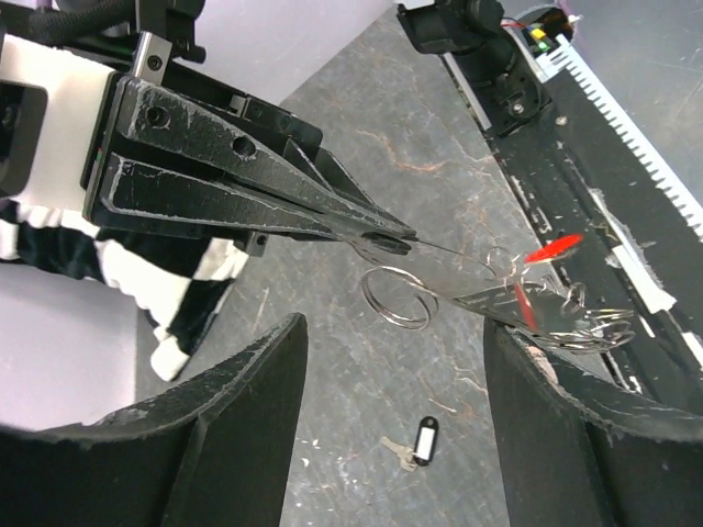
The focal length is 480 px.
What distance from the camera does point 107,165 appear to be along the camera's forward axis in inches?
7.42

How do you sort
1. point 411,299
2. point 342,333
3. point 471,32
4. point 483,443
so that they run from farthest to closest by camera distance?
1. point 342,333
2. point 411,299
3. point 471,32
4. point 483,443

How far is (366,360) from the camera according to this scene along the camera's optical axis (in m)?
0.55

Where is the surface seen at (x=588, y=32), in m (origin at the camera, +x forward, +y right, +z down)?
(0.504, 0.265, -0.259)

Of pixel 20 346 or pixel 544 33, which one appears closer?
pixel 544 33

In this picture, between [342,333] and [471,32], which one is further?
[342,333]

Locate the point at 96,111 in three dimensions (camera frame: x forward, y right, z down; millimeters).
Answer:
(190, -96, -58)

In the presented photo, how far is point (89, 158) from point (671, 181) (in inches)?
17.34

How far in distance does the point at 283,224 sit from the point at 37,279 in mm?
823

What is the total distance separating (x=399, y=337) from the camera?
533 mm

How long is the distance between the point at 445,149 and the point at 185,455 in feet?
1.83

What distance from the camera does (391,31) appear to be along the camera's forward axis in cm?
73.0

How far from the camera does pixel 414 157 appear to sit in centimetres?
61.1

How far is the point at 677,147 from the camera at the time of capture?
40.4 centimetres

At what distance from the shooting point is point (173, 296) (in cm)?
71.8

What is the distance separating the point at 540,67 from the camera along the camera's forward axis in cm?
52.9

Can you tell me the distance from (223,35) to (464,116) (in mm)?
441

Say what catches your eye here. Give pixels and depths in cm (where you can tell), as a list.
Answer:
- ring (611,338)
- table (426,441): 46.7 cm
